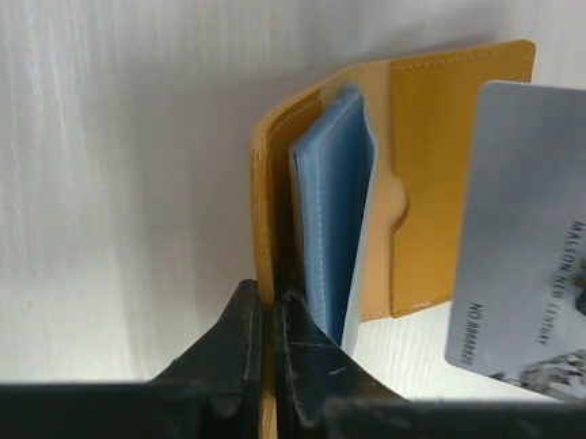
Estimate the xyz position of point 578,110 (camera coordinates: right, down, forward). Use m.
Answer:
(0.051, -0.020, 0.098)

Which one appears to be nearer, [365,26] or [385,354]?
[365,26]

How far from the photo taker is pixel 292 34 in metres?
0.16

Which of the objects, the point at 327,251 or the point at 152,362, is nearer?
the point at 327,251

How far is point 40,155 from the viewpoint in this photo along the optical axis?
140 mm

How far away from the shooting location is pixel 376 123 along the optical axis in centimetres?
18.4

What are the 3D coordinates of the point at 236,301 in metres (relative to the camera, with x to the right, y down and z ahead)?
(-0.013, 0.019, 0.123)

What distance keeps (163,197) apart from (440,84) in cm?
10.2

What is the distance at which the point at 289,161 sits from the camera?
126 millimetres

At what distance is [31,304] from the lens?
0.503ft

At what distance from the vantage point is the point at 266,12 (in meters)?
0.16

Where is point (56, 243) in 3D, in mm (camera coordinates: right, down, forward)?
(-69, 7, 150)

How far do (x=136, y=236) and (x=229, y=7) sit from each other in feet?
0.24

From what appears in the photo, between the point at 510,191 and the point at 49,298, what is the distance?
0.425 ft

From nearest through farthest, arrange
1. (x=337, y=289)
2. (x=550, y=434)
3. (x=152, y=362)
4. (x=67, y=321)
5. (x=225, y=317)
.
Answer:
1. (x=550, y=434)
2. (x=225, y=317)
3. (x=337, y=289)
4. (x=67, y=321)
5. (x=152, y=362)

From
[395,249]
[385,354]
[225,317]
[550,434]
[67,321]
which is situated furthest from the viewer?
[385,354]

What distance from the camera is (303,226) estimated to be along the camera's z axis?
123 mm

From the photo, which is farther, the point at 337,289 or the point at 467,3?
the point at 467,3

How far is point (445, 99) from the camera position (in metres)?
0.19

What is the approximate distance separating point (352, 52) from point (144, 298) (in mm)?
105

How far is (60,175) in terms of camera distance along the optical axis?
144 mm

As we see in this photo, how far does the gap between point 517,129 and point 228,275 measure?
4.30 inches

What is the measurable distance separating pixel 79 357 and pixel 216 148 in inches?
3.16
